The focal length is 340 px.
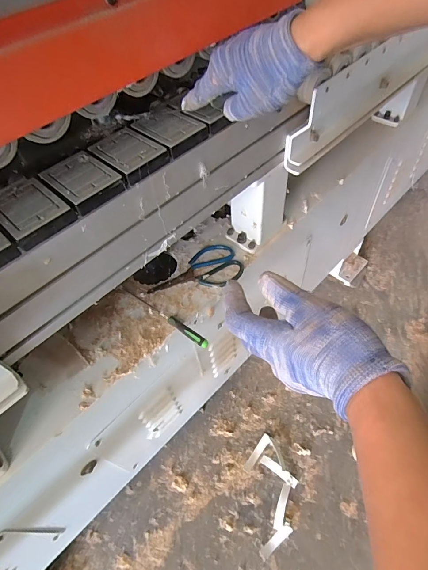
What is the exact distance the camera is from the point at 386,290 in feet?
4.286

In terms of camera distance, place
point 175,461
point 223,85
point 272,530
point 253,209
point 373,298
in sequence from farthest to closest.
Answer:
1. point 373,298
2. point 175,461
3. point 272,530
4. point 253,209
5. point 223,85

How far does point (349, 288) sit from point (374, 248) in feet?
0.803

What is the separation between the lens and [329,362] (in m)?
0.206

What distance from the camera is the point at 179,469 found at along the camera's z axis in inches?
40.16

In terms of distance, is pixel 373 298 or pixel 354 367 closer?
pixel 354 367

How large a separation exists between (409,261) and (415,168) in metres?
0.363

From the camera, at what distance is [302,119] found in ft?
1.776

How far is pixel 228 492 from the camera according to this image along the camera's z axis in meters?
0.974

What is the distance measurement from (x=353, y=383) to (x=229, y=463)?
955 mm

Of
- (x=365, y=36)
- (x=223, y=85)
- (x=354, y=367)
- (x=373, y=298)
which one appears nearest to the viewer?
(x=354, y=367)

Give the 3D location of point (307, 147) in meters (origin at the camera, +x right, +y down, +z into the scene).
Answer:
(0.159, -0.235, 0.579)

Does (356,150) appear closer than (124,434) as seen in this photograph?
No

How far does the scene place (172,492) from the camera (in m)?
0.989

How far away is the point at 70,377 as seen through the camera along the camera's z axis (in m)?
0.574

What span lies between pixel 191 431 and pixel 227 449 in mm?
124

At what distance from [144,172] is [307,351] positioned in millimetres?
274

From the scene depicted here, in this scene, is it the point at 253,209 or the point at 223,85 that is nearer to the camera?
the point at 223,85

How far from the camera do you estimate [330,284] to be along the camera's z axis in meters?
1.329

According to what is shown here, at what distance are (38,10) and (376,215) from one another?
3.956 ft

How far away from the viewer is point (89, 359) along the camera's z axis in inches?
23.16

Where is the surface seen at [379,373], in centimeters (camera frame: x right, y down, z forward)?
(9.2, 4.9, 18.8)

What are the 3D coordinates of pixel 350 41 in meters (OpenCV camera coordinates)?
(0.114, -0.203, 0.282)
